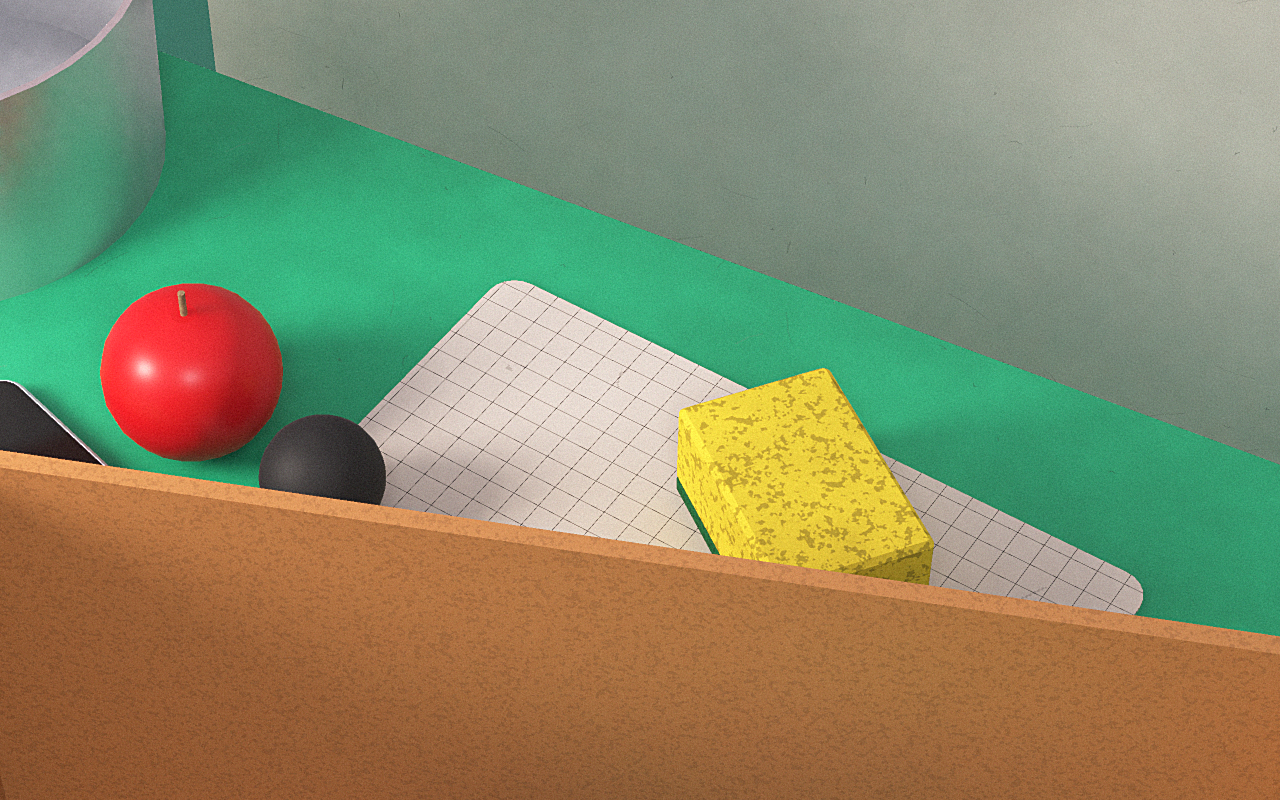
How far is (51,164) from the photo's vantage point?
1077 mm

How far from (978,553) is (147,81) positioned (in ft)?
1.15

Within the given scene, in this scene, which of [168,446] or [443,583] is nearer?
[443,583]

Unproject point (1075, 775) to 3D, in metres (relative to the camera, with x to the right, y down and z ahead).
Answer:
(0.121, 0.105, 0.845)

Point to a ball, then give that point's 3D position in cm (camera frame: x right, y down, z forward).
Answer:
[324,460], at (-10.4, 2.0, 100.3)

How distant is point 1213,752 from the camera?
0.83m

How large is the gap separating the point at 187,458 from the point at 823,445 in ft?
0.71

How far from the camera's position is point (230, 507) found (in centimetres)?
82.4

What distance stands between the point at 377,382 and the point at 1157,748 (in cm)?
36.1

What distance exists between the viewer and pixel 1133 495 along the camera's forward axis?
1053 millimetres

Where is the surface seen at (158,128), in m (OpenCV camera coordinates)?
(-0.181, -0.102, 1.143)

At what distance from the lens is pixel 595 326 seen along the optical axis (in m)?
1.10

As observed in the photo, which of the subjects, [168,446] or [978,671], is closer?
[978,671]

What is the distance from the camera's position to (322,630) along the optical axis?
2.814 ft

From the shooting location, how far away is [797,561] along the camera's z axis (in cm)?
97.7

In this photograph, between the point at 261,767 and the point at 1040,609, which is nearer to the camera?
the point at 1040,609

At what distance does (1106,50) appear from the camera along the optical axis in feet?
4.44

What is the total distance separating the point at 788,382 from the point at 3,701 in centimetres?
28.6
